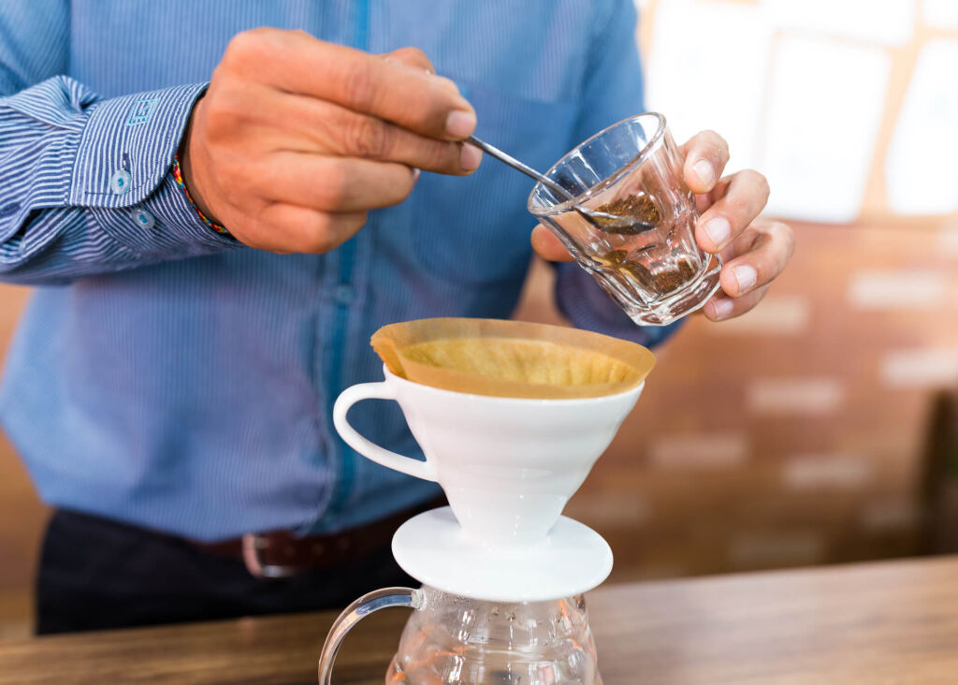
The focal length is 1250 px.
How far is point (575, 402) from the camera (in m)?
0.49
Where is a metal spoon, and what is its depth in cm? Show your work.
Position in the image: (561, 192)
Edges: (468, 138), (649, 230)
Apparent size = √((649 - 468)² + (230 - 138)²) = 203 px
Real size ≈ 9.4 cm
Depth = focal length · real size / apparent size = 1250 · 9.4 / 203 = 57.9 cm
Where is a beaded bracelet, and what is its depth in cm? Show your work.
Position in the image: (190, 197)
Edges: (173, 155), (230, 237)
Apparent size = √((230 - 173)² + (237 - 155)²) = 100 px
Real size ≈ 4.8 cm
Depth = focal length · real size / apparent size = 1250 · 4.8 / 100 = 60.0 cm
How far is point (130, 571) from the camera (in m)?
0.81
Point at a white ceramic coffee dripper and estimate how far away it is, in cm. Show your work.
Position in the image: (493, 451)
Edges: (335, 426), (591, 466)
Apparent size = √((591 - 335)² + (466 - 426)²) = 259 px
Real size ≈ 10.5 cm
Depth = focal length · real size / apparent size = 1250 · 10.5 / 259 = 50.7 cm
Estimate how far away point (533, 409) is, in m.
0.49
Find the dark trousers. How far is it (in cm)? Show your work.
Position in the image: (174, 578)
Edges: (39, 575), (415, 585)
Apparent size = √((415 - 39)² + (585 - 575)²) = 376 px
Real size ≈ 24.5 cm
Depth = focal length · real size / apparent size = 1250 · 24.5 / 376 = 81.4 cm
